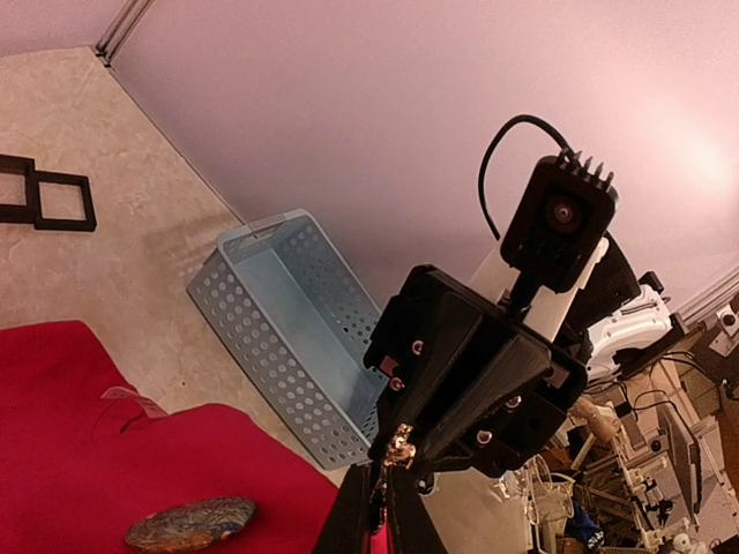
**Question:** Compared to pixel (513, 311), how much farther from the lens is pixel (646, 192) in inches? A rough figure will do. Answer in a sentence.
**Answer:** Compared with pixel (513, 311), pixel (646, 192) is farther from the lens by 13 inches.

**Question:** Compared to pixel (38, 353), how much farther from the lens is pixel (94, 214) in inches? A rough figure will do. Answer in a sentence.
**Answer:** Compared with pixel (38, 353), pixel (94, 214) is farther from the lens by 5 inches.

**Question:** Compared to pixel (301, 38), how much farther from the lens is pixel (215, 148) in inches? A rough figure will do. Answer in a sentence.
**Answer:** Compared with pixel (301, 38), pixel (215, 148) is farther from the lens by 4 inches.

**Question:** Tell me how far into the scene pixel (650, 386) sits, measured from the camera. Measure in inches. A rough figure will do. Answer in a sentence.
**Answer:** Pixel (650, 386) sits 27 inches from the camera.

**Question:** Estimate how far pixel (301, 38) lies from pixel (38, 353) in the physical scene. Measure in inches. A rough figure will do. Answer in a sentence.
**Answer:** The distance separating pixel (38, 353) and pixel (301, 38) is roughly 20 inches.

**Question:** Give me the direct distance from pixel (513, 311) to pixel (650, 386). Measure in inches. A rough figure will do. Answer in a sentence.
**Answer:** distance from pixel (513, 311) to pixel (650, 386) is roughly 29 inches

